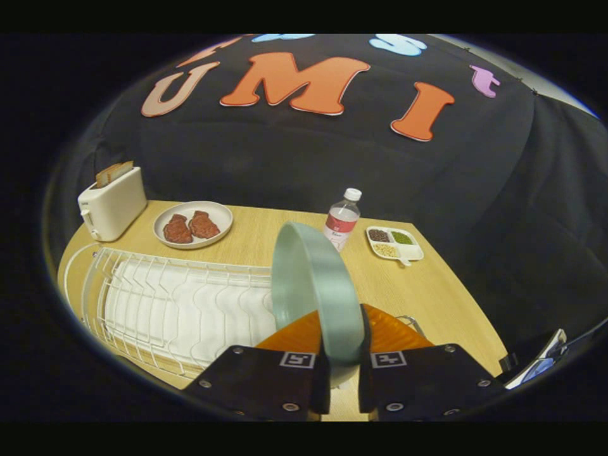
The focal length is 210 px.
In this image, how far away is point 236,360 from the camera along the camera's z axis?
0.065m

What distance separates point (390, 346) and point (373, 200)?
60.9cm

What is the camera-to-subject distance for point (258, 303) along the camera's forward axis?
1.043ft

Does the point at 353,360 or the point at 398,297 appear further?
the point at 398,297

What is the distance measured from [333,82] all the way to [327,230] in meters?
0.439

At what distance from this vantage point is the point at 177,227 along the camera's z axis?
0.425 meters

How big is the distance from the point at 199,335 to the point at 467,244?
1.014m

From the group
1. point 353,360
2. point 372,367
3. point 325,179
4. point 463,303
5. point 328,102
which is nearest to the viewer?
point 372,367

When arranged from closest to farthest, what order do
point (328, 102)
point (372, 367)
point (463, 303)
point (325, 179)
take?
point (372, 367), point (463, 303), point (328, 102), point (325, 179)

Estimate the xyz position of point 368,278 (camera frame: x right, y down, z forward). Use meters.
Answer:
(0.133, 0.122, 0.409)

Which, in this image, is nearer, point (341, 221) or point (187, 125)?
point (341, 221)

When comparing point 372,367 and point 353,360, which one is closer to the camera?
point 372,367

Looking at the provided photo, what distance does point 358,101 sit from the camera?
1.432ft

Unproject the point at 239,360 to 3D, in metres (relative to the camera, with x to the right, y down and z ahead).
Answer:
(-0.029, 0.060, 0.065)

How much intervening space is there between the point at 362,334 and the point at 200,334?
27.0cm

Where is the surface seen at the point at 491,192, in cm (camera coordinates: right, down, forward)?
(73.2, -17.7, 56.2)

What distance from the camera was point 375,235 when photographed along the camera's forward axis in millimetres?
529

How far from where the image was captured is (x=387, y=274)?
0.426 meters

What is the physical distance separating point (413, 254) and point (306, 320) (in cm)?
46.2

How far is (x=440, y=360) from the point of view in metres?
0.051

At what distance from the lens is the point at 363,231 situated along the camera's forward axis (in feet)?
1.868

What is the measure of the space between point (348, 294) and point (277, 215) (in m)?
0.489

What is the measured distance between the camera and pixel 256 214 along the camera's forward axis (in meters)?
0.564
